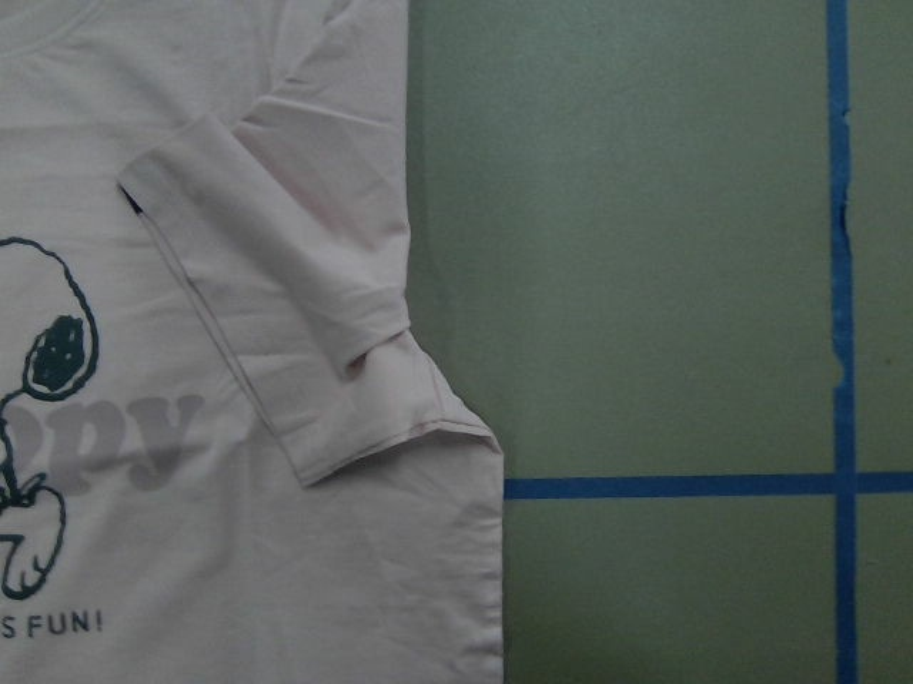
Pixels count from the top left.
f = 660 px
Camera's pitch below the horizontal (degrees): 88
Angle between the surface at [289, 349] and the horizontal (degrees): 0
